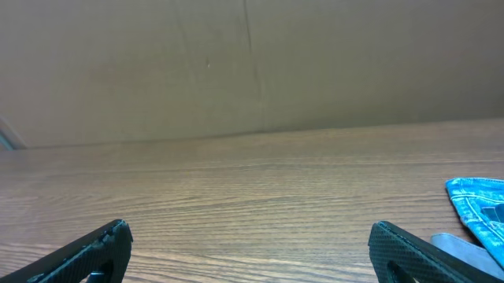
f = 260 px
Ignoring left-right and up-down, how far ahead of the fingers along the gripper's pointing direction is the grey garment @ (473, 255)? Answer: 100 millimeters
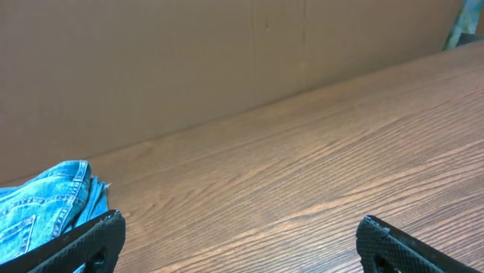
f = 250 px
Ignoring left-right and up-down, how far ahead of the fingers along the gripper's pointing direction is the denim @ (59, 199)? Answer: 197 millimeters
